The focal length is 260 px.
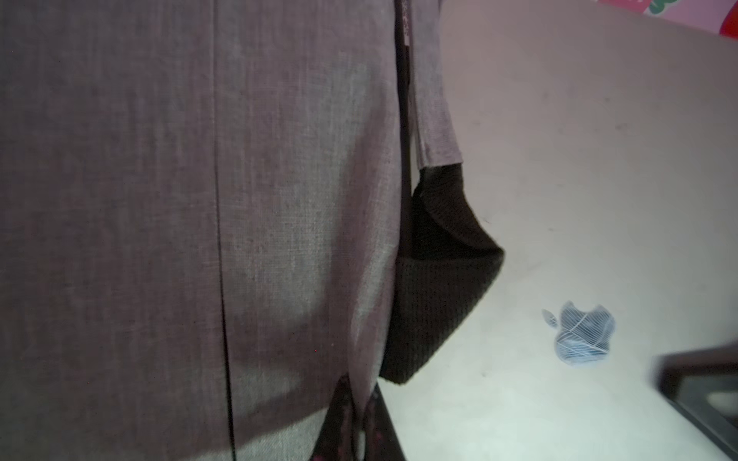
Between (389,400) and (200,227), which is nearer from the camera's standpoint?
(200,227)

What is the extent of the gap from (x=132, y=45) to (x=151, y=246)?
0.058 metres

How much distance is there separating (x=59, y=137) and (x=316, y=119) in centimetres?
7.4

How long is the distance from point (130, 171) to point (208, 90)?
0.034 meters

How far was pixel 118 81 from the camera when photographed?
0.078 metres

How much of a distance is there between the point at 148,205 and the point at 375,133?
76mm

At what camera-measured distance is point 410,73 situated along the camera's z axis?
0.094 meters

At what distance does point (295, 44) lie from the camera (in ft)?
0.282

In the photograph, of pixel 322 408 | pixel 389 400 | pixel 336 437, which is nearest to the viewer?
pixel 336 437

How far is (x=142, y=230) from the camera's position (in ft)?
0.264

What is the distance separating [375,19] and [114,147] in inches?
3.65

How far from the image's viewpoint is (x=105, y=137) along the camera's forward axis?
0.254ft

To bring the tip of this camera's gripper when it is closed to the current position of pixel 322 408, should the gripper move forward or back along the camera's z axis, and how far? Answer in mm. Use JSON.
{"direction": "forward", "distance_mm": 20}

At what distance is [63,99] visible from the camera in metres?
0.075

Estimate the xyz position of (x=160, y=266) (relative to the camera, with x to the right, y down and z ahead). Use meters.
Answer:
(-0.064, 0.008, 0.083)

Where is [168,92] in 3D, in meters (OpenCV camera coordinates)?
(-0.060, -0.043, 0.081)

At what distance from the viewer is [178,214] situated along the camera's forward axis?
0.083 metres

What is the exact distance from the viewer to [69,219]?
0.075 m

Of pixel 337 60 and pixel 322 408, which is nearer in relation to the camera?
pixel 337 60

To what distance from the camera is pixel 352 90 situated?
9.0 cm

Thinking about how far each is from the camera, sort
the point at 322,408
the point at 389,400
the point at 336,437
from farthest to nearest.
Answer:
the point at 389,400 → the point at 322,408 → the point at 336,437

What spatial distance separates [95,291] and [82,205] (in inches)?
0.96

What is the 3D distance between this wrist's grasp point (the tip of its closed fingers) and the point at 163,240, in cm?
8.1

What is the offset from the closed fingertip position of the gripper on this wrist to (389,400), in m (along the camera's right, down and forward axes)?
(0.022, 0.065, 0.101)

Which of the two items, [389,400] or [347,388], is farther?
[389,400]

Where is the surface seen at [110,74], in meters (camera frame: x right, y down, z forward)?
(-0.075, -0.046, 0.077)

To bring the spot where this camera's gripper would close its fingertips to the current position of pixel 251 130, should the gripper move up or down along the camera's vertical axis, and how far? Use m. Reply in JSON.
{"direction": "up", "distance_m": 0.084}
